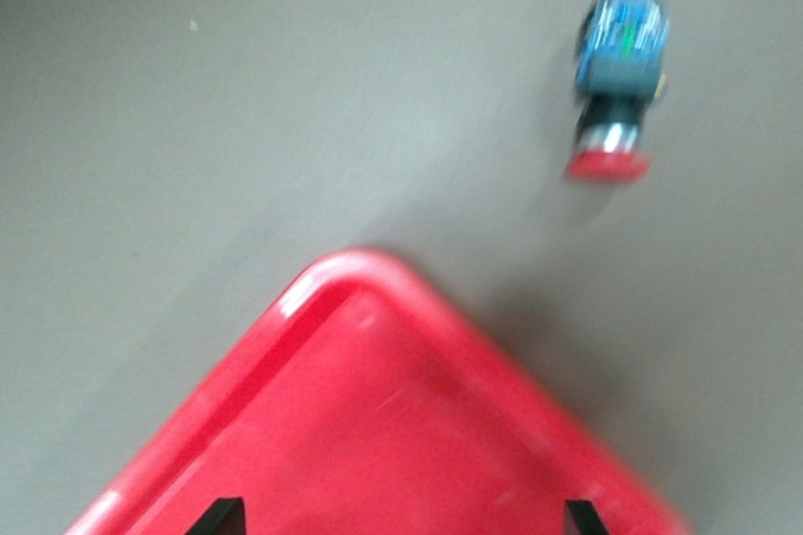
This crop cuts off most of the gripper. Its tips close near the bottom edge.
Prompt: From the tips of the fingers, how far forward along the approach axis is the red tray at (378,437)?
Response: 5.3 inches more.

Prompt: does the tool need to go right to center on the red tray
Return a boolean.
Response: false

